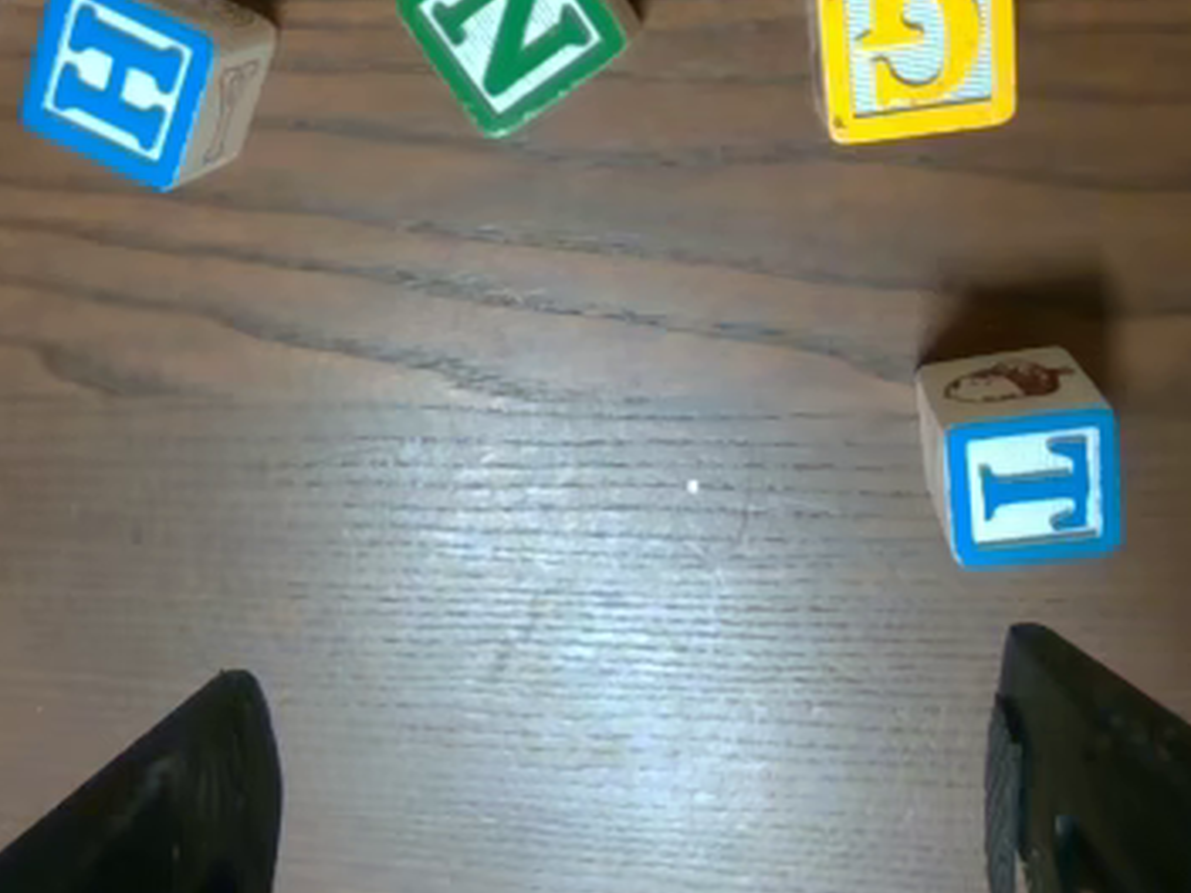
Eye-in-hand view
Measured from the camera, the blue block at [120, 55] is 7 in away.
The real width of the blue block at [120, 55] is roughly 1 in.
